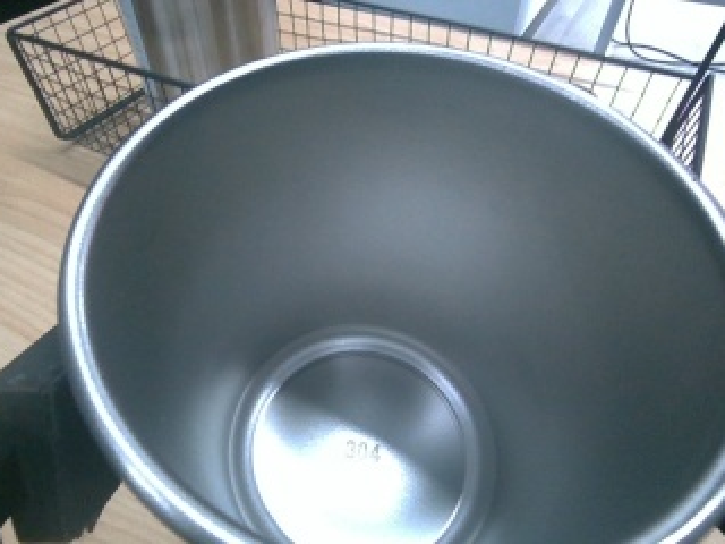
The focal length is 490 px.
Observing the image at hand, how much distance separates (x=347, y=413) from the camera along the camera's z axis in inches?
4.92

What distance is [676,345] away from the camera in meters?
0.078

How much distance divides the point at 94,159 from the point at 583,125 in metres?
0.339

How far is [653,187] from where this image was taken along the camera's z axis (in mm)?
83

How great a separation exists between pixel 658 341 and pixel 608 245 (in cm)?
1.8

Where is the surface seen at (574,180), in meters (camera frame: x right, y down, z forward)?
(0.039, -0.017, 0.092)

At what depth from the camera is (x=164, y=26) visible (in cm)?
25.1

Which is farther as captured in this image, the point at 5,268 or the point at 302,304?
the point at 5,268

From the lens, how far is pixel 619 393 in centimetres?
8.6

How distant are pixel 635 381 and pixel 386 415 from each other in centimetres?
6.0

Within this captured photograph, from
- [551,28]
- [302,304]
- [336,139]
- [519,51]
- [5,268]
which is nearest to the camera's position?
[336,139]

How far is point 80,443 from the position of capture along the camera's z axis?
2.58 inches

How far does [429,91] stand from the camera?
0.095 meters

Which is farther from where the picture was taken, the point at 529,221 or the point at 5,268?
the point at 5,268

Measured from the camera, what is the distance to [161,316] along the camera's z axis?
0.084 meters

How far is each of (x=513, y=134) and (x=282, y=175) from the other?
4.5cm

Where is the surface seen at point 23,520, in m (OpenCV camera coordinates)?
(-0.047, 0.034, 0.065)

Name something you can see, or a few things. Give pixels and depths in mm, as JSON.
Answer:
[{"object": "shiny steel cup", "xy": [411, 295], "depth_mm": 127}]
